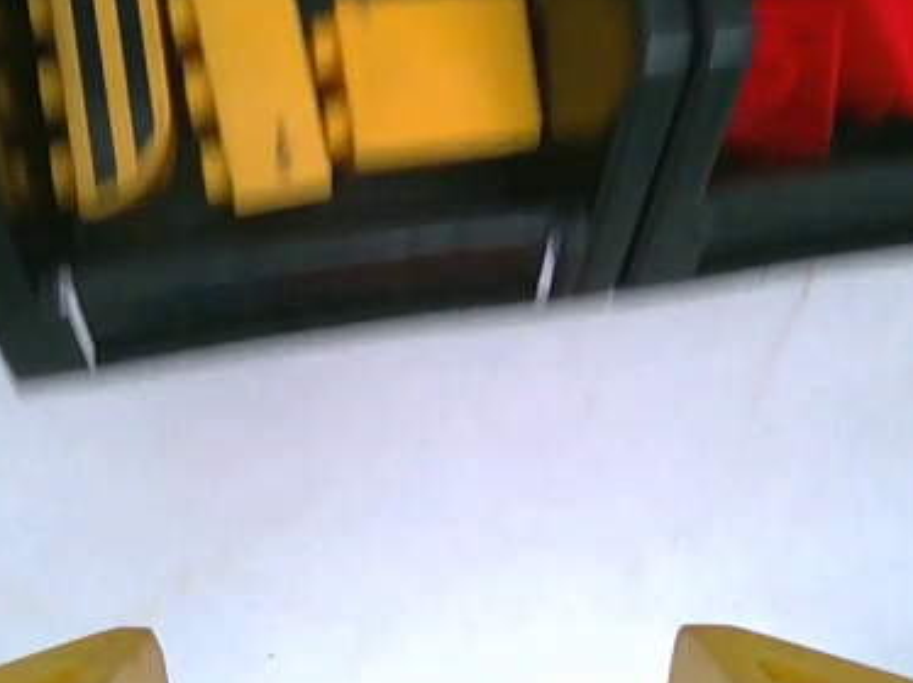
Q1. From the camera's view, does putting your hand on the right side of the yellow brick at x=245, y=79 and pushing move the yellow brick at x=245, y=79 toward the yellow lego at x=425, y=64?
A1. no

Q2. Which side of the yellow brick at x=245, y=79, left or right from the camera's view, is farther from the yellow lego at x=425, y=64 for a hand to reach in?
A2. left

